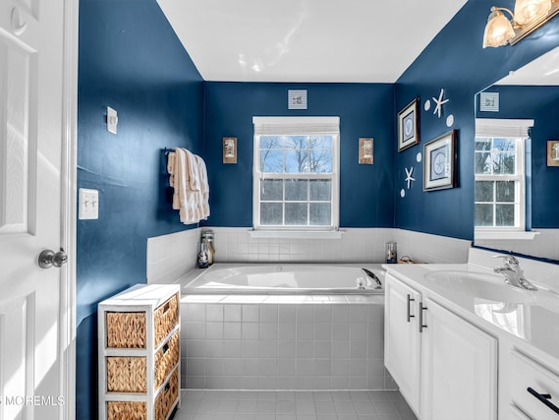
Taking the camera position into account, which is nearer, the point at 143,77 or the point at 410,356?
the point at 410,356

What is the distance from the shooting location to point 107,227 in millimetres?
1395

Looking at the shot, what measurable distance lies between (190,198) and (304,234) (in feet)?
4.03

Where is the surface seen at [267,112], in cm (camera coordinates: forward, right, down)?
(297, -12, -100)

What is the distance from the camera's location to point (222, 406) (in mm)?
1729

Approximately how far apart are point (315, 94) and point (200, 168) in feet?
4.66

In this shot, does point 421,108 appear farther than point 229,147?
No

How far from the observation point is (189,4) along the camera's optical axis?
188 centimetres

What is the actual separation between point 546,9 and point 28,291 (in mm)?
2252

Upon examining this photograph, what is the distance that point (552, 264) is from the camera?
1.22 m

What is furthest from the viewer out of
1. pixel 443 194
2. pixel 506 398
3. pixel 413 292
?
pixel 443 194

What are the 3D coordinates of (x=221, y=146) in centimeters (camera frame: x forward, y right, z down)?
(300, -60, -66)

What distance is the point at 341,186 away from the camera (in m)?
2.99

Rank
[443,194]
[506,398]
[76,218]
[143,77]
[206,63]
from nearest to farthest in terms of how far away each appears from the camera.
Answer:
[506,398] < [76,218] < [143,77] < [443,194] < [206,63]

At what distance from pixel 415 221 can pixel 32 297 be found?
2562 mm

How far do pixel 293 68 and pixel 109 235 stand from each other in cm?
211

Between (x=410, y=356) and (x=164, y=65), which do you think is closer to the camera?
(x=410, y=356)

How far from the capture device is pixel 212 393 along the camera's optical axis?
1.84 meters

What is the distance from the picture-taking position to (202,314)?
72.5 inches

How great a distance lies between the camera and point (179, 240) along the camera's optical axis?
2340 millimetres

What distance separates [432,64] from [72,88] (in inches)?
93.1

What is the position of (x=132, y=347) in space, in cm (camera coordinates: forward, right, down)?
(128, -65, 60)

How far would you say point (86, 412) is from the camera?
1250mm
